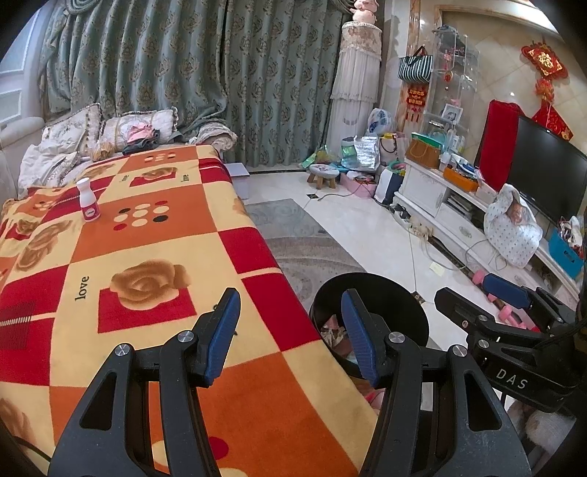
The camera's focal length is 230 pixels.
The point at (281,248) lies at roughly 1177 mm from the camera.
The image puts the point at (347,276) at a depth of 386 mm.
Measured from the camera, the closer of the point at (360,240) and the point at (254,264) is the point at (254,264).
